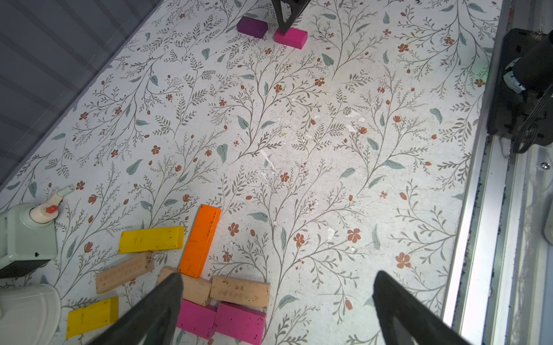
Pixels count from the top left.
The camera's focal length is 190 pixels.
Find the left/right offset of the distant pink block at pixel <290, 37> relative to the tips of the gripper. In inches, please. Format: JSON Count right as positive.

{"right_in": 1.1}

how much further does the gripper need to advance to be level with the distant pink block at pixel <290, 37>
In inches, please. Format: JSON

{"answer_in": 14.8}

